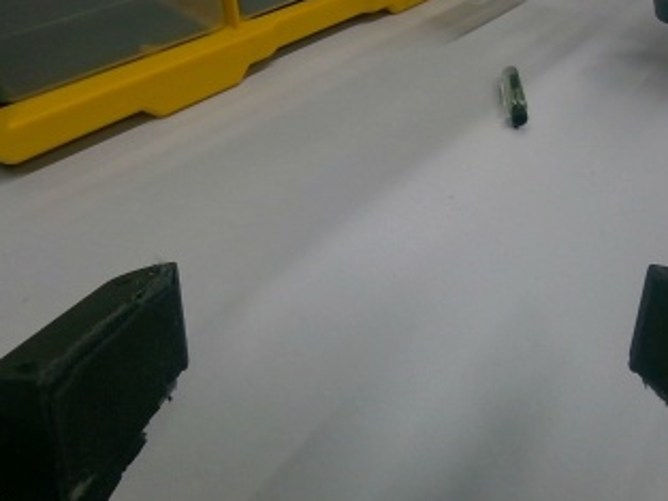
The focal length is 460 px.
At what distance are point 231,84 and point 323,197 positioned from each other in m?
0.101

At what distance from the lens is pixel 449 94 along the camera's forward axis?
0.257 meters

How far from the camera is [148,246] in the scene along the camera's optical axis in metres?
0.182

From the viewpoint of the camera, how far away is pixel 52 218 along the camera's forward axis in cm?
19.2

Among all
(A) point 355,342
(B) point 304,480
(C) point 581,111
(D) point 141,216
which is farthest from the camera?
(C) point 581,111

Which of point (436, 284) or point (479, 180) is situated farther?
point (479, 180)

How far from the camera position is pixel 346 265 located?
6.94 inches

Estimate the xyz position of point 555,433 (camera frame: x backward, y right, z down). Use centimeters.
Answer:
(-13.4, 6.7, 5.5)

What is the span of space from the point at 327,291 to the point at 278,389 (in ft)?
0.131

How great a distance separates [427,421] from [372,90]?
7.34 inches

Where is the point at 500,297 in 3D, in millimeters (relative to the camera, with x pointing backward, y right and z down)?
(-167, 61, 17)

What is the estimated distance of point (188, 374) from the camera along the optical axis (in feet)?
0.483

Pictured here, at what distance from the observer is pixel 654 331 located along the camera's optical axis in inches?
3.33

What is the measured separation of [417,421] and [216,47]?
0.204 metres

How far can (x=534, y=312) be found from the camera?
6.39 inches

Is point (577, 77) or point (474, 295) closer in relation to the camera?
point (474, 295)

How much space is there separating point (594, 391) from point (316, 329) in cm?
9.3

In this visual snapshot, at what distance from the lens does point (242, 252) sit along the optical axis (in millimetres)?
181

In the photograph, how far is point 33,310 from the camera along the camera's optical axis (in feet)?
0.536

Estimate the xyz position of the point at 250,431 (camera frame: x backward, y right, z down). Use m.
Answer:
(-0.136, -0.024, 0.053)

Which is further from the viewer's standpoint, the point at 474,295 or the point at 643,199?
the point at 643,199

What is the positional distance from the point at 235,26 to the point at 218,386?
0.636ft

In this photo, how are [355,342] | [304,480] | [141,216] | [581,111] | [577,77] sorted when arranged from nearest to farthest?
[304,480], [355,342], [141,216], [581,111], [577,77]
